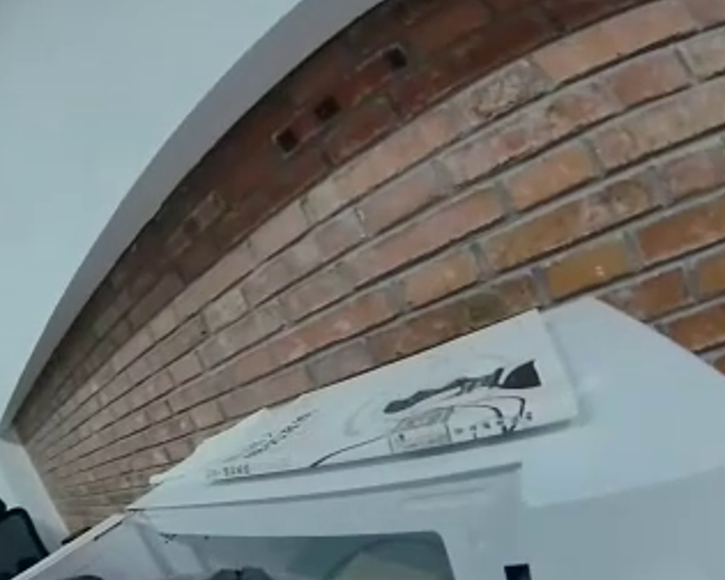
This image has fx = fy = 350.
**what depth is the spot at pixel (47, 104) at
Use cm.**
54.9 cm

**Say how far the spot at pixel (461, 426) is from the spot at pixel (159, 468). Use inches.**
38.1 in

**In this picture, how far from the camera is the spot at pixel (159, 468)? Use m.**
0.770 m

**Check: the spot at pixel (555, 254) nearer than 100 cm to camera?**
yes

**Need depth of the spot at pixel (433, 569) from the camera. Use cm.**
28.0 cm

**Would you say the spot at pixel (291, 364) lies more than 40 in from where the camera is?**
no

